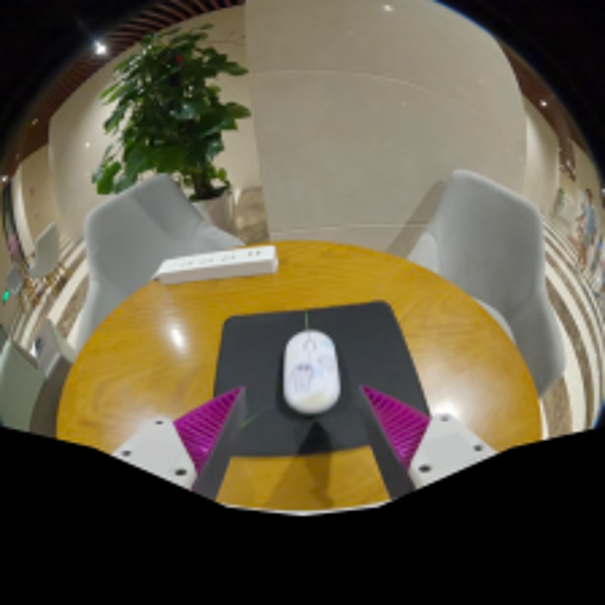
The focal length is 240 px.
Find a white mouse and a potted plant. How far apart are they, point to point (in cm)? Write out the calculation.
White mouse: pixel (311, 382), depth: about 23.3 cm
Potted plant: pixel (155, 133), depth: about 87.2 cm
Gap in the image plane: about 135.9 cm
Depth gap = 87.2 - 23.3 = 63.9 cm
Total distance = sqrt(gap in the image plane^2 + depth gap^2) = sqrt(135.9^2 + 63.9^2) = 150.2 cm
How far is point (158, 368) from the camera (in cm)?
28.1
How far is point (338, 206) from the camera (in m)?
0.827
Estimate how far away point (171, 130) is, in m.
0.920
